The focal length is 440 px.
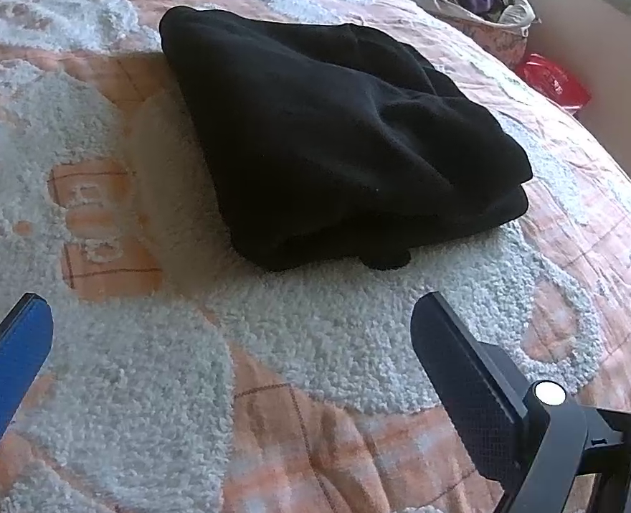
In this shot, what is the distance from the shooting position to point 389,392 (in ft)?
0.63

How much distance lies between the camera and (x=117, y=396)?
5.96 inches

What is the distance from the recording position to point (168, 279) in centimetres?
19.8

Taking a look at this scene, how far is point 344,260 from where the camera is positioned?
236mm

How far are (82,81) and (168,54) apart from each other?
0.229 ft

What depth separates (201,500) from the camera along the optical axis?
14.2 cm

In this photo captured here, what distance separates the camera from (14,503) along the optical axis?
10.8 cm

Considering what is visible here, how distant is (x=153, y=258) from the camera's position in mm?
203

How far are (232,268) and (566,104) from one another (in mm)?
1557

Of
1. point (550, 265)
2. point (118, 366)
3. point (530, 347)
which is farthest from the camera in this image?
point (550, 265)

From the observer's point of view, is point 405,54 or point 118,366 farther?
point 405,54

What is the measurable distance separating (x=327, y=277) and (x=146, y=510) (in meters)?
0.14

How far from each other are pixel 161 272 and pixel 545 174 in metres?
0.34

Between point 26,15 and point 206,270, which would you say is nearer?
point 206,270

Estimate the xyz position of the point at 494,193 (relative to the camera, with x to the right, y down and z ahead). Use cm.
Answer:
(10.6, -3.3, 24.3)

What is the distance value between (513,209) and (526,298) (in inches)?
2.42

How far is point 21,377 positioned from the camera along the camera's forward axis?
0.08 m

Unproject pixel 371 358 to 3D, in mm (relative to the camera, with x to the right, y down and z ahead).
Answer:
(27, 47, 201)

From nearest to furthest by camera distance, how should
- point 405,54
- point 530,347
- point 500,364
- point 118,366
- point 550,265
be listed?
point 500,364 → point 118,366 → point 530,347 → point 550,265 → point 405,54

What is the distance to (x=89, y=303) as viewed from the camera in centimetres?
17.5

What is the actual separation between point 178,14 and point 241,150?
0.18 m

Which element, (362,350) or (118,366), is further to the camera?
(362,350)

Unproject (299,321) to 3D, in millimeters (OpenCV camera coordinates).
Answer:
(-7, 29, 201)
